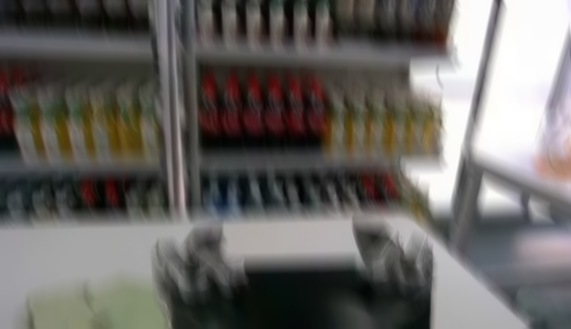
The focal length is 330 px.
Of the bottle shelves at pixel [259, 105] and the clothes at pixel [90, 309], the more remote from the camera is the bottle shelves.
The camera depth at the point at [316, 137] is one hundred fourteen centimetres.
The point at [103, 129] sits one hundred one centimetres from the camera.
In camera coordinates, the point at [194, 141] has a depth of one hundred four centimetres.
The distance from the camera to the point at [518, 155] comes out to one hundred five centimetres.
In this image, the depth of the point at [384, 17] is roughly one hundred eight centimetres.
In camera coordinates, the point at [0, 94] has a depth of ninety-six centimetres.
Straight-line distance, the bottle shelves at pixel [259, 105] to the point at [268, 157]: seventeen centimetres.
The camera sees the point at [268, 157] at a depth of one hundred eleven centimetres.
